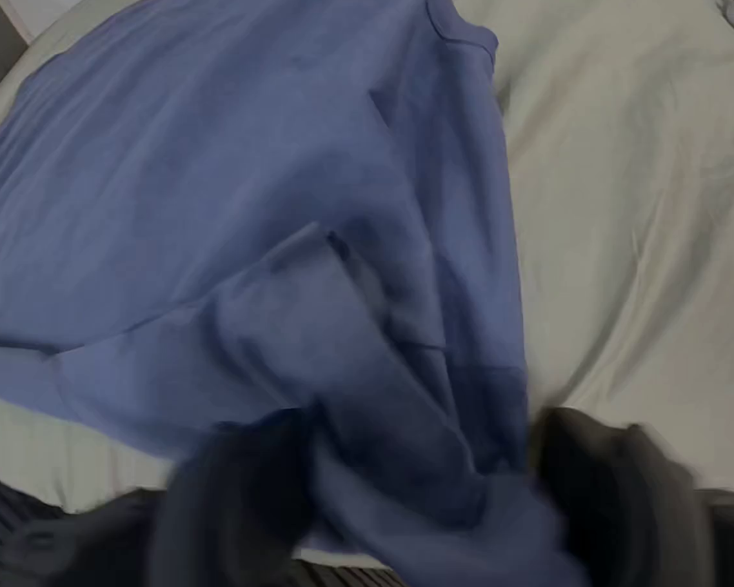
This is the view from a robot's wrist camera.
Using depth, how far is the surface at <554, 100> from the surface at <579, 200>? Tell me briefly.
Around 5.8 centimeters, point to point.

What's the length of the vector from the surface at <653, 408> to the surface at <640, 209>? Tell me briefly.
Close to 7.7 centimeters.

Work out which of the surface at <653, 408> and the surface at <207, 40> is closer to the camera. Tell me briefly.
the surface at <653, 408>

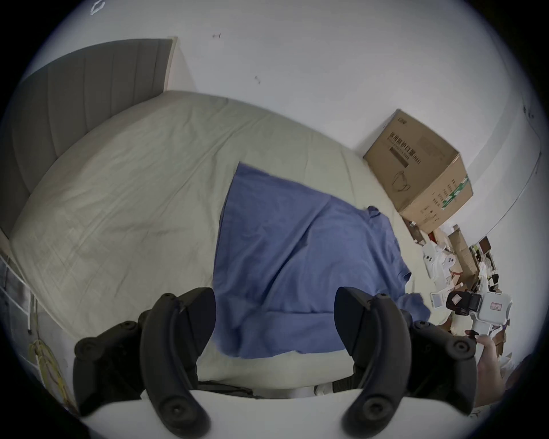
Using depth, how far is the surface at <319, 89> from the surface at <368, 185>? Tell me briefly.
Around 64.8 centimeters, point to point.

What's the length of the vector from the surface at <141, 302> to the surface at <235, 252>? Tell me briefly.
Close to 17.2 centimeters.

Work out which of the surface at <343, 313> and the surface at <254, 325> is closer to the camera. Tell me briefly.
the surface at <343, 313>

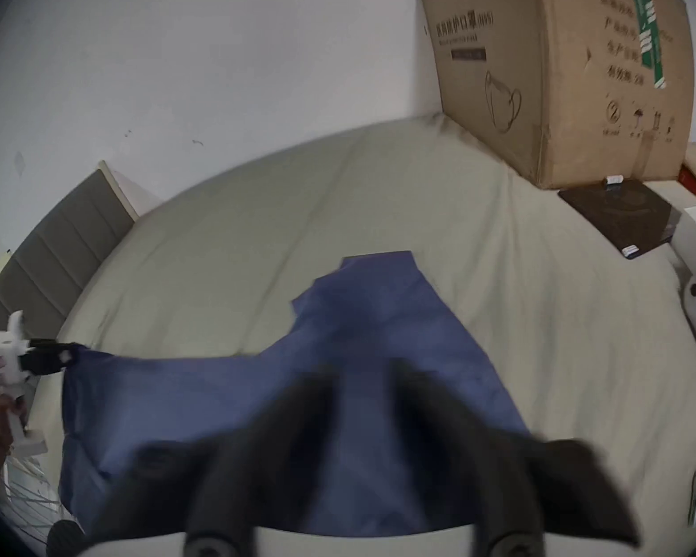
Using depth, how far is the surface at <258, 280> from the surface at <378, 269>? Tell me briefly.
Around 16.7 centimeters, point to point.

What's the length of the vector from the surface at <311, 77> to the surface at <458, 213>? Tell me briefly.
Close to 71.9 centimeters.

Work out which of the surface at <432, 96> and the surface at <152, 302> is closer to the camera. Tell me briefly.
the surface at <152, 302>

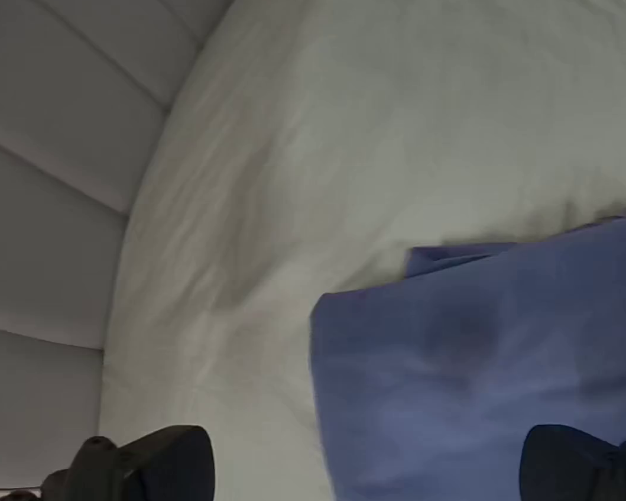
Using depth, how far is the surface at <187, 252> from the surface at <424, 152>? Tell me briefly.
Around 21.4 centimeters, point to point.

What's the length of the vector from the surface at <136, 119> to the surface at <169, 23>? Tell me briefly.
Close to 16.9 centimeters.

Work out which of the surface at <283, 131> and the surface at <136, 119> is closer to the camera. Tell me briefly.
the surface at <283, 131>

